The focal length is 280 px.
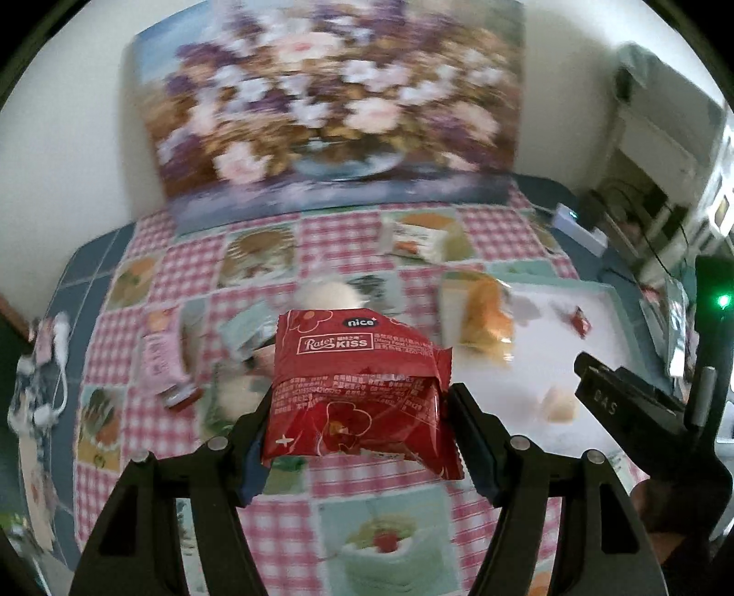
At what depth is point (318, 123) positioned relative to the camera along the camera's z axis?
323 mm

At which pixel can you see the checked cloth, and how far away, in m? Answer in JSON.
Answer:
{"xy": [367, 477], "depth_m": 0.225}

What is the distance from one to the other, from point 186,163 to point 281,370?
425 millimetres

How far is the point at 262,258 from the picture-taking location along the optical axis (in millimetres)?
364

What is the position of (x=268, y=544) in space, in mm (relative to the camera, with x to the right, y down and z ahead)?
(-90, 213, 184)

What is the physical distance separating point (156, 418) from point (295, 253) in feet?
0.925

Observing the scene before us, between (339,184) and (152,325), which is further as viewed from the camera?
(339,184)

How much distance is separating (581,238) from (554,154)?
0.237 m

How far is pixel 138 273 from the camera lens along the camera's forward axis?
36.3 cm

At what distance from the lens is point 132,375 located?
0.270 m

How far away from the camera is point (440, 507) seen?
20.6 centimetres

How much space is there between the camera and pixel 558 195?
0.470m

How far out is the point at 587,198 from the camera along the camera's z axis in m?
0.331

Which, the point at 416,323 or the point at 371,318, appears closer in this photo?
the point at 371,318

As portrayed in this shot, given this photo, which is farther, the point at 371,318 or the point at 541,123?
the point at 541,123

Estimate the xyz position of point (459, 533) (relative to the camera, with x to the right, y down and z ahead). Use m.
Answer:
(0.085, 0.199, 0.188)

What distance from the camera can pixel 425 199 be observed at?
42.1 cm

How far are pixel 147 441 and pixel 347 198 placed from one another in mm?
436
